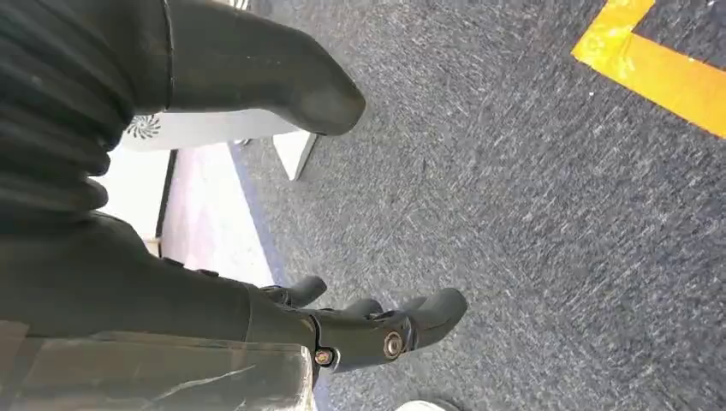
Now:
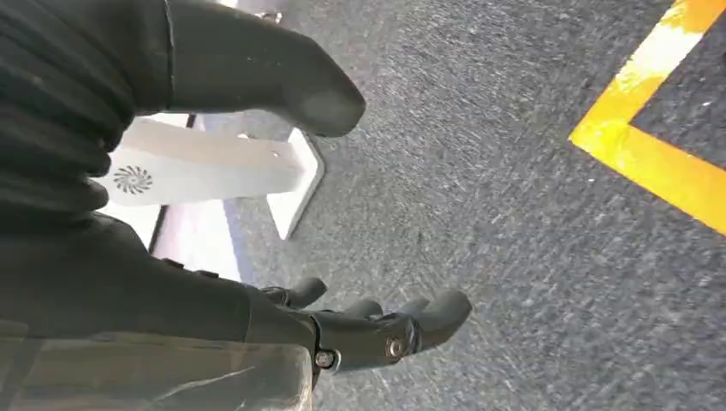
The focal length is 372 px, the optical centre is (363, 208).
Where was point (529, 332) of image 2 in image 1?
[529, 245]
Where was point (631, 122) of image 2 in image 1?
[634, 30]
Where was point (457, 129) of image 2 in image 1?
[460, 54]
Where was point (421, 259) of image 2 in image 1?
[426, 186]
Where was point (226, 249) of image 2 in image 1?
[237, 197]
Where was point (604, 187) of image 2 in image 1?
[604, 100]
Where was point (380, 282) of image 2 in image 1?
[388, 211]
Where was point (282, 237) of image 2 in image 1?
[291, 178]
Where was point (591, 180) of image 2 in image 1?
[591, 93]
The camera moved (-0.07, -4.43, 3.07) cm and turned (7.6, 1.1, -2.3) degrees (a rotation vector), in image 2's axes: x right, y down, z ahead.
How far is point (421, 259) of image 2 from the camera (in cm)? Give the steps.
Same point in image 1: (426, 186)
Lens distortion: small
Corrected for the turn = (426, 186) rotated by (-7.6, -1.1, 2.3) degrees = (419, 238)
Parallax in y = 238 - 259 = -21 px
Pixels from centre = 238 - 208 = 30 px
Depth = (focal length * move down - pixels from centre * move ahead) / parallax = (372 * (-4.43) - 30 * 3.07) / (-21) = (-1647.96 - 92.1) / (-21) = -1740.06 / (-21) = 82.9 cm
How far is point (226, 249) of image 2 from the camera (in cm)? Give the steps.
Same point in image 1: (237, 197)
Lens distortion: small
Corrected for the turn = (237, 197) rotated by (-7.6, -1.1, 2.3) degrees = (228, 241)
Parallax in y = 241 - 249 = -8 px, too small to triangulate
Depth ≈ 182.4 cm
